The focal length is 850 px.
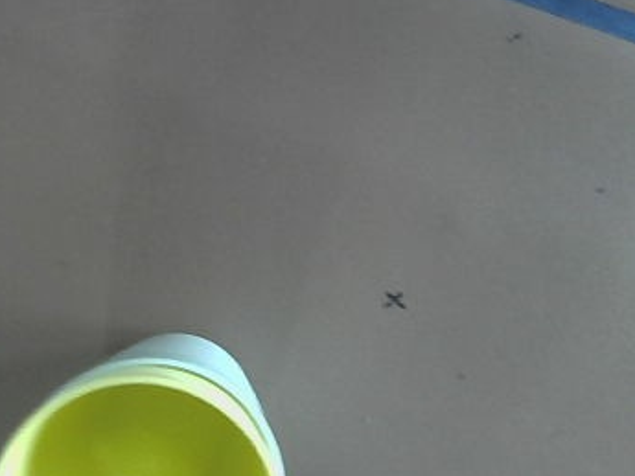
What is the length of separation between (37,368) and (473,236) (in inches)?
6.73

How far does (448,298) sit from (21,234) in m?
0.16

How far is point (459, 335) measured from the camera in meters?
0.33

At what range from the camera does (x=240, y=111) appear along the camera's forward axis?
31.4 centimetres

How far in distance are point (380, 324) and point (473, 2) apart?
0.12 m

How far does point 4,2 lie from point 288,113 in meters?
0.11

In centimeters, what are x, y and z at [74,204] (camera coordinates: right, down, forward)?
(-9.1, -1.2, 31.4)

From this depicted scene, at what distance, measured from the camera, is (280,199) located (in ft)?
1.04

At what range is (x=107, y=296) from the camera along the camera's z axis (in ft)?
1.04

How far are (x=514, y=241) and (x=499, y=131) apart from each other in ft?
0.14

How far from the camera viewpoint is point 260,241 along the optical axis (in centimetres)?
31.8

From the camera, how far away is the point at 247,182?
316mm

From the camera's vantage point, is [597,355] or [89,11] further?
[597,355]

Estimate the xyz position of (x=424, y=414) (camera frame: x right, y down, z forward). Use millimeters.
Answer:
(39, 65, 327)

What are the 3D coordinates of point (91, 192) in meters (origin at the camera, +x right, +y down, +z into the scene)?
(-0.085, -0.017, 0.313)

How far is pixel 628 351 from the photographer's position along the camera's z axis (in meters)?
0.33

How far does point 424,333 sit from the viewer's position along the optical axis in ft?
1.06

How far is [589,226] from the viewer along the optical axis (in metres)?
0.32

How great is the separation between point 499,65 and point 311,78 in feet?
0.23
